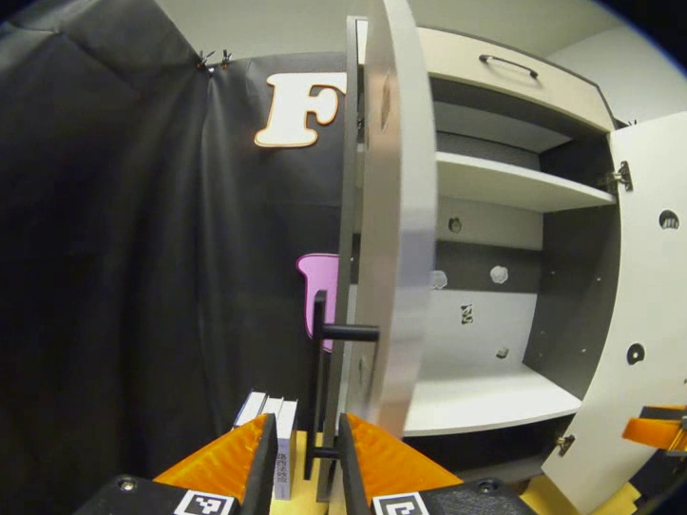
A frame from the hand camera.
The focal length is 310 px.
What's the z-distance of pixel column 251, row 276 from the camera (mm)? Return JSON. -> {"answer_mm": 787}
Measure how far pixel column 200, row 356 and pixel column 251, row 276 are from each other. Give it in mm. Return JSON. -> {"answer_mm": 315}
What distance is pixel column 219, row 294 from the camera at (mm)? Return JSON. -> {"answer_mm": 787}
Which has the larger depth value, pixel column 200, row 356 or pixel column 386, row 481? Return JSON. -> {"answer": "pixel column 200, row 356"}
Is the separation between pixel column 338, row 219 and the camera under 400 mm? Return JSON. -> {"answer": false}
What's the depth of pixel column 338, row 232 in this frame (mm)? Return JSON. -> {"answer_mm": 782}
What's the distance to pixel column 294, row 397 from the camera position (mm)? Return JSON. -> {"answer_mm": 788}
